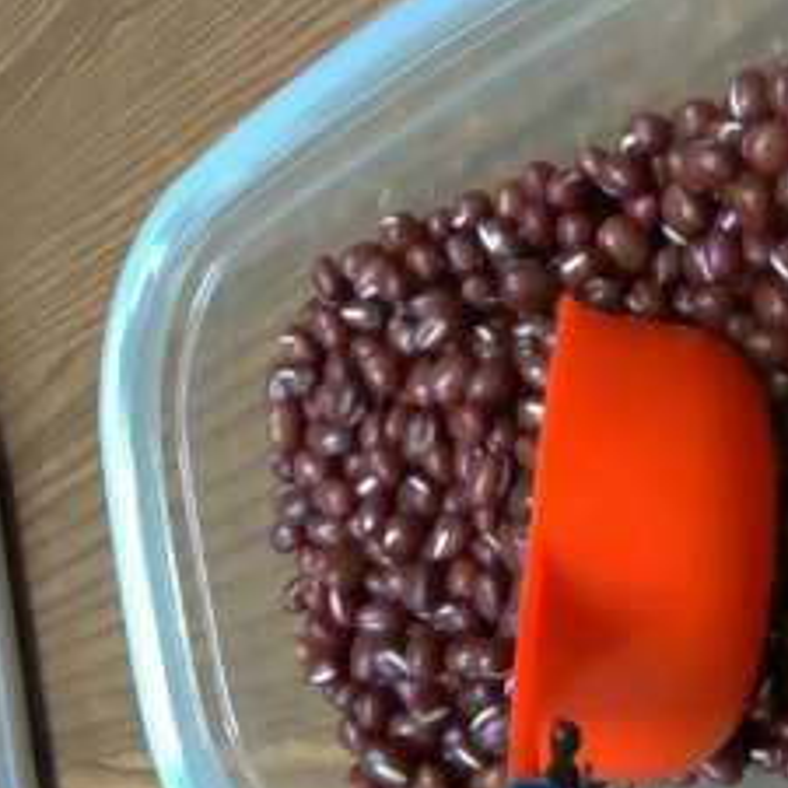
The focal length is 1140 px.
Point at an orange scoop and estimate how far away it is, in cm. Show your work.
Location: (656, 467)
Edge pixels: (622, 778), (679, 326)
Span in the image = √((679 − 622)² + (778 − 326)²) = 456 px
Actual span ≈ 5.5 cm
Distance = focal length × actual span / span in the image = 1140 × 5.5 / 456 = 13.8 cm
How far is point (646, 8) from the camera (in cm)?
12.7
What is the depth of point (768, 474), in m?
0.14
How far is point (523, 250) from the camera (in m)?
0.16
